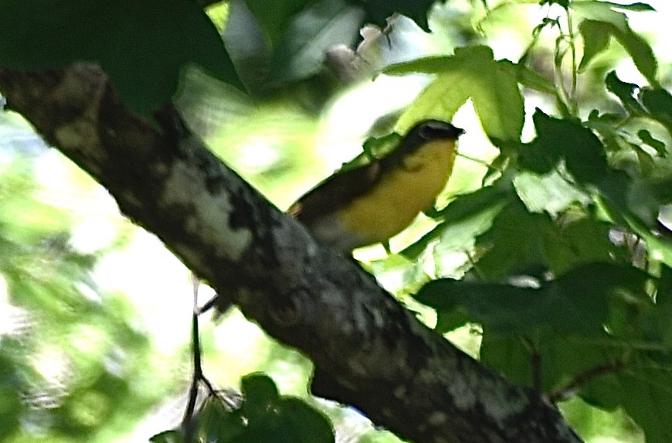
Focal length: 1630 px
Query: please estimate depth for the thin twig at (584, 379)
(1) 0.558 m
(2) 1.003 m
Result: 2
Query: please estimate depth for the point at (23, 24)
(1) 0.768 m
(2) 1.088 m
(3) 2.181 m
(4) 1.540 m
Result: 1
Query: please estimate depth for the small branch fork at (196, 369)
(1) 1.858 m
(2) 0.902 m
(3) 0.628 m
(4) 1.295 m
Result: 2
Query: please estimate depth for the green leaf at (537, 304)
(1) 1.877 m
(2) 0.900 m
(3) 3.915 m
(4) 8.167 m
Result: 2
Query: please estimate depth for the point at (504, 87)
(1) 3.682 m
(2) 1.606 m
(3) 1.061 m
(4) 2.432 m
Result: 3
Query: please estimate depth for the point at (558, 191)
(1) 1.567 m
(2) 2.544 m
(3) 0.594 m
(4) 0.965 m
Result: 4
